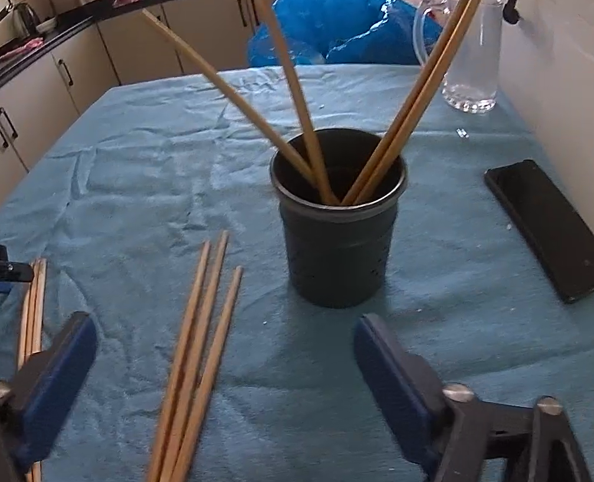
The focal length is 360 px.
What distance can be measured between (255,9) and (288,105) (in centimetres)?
109.0

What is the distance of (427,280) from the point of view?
26.6 centimetres

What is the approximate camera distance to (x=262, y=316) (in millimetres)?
258

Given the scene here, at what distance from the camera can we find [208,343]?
0.796 feet

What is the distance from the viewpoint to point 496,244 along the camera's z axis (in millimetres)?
281

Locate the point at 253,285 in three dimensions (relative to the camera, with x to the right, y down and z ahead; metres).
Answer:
(-0.033, 0.034, 0.276)

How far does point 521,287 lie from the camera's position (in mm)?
250

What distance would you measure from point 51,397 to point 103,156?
1.424 ft

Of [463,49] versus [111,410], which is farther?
[463,49]

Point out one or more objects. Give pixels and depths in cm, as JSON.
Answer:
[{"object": "tablecloth", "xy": [349, 399], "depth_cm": 21.2}, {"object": "black holder", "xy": [340, 222], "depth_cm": 18.9}]

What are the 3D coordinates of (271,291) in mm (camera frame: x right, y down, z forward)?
(-19, 38, 272)

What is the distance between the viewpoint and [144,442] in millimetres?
192

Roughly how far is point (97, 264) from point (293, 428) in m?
0.23

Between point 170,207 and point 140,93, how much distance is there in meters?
0.33

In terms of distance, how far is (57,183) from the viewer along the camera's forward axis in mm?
393

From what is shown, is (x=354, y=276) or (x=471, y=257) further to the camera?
(x=471, y=257)

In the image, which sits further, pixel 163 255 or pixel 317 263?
pixel 163 255

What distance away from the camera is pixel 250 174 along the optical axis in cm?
36.7
